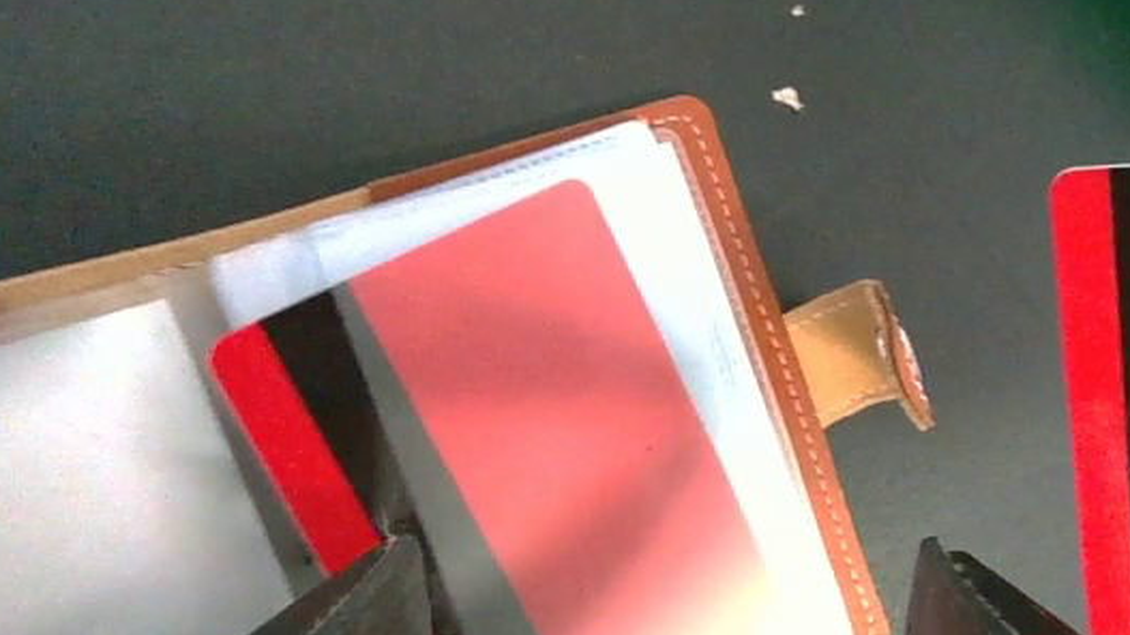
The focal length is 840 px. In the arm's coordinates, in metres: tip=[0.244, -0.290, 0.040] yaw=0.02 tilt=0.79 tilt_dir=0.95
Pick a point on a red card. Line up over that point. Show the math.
Red card: pixel (545, 449)
Where the gripper would land: (593, 569)
Offset right in the picture ≈ -0.008 m
Offset up in the picture ≈ 0.016 m
Picture right, in the arm's axes = (cos(yaw), sin(yaw)) = (cos(0.02), sin(0.02)) = (1.000, 0.020)
Picture up, in the arm's axes = (-sin(yaw), cos(yaw)) = (-0.020, 1.000)
Move = offset right * picture right + offset up * picture up = -0.008 * (1.000, 0.020) + 0.016 * (-0.020, 1.000) = (-0.008, 0.016) m
New position = tip + move = (0.244, -0.290) + (-0.008, 0.016) = (0.236, -0.274) m
Distance to move = sqrt((-0.008)^2 + 0.016^2) = 0.018 m
Lined up before the move (within 0.02 m)? 0.018 < 0.02, so yes
